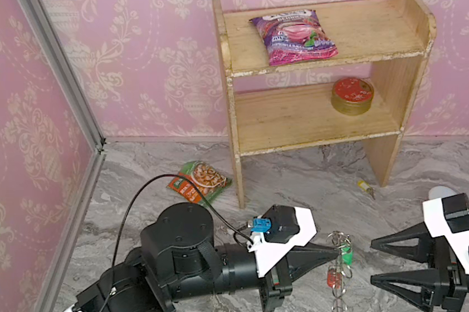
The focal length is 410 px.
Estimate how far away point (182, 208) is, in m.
0.425
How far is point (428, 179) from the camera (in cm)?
113.9
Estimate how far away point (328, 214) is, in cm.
107.1
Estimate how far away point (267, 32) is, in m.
0.786
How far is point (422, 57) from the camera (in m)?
0.810
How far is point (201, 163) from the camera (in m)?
1.164
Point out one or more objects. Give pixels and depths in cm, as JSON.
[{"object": "wooden two-tier shelf", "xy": [353, 73], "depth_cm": 108.9}, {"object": "round red-lid tin", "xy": [352, 97], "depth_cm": 98.0}, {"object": "purple snack bag", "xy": [297, 36], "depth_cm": 77.2}]
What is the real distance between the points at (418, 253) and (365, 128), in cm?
47.7
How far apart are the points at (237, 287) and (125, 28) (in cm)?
79.0
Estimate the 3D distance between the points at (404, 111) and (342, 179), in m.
0.288
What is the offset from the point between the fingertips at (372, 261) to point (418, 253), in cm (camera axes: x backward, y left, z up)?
-1.6, -6.4, 0.7
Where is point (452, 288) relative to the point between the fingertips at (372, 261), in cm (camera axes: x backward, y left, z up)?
7.2, -7.0, -1.6
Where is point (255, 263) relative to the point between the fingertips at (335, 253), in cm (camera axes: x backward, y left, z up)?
5.2, 9.8, -0.1
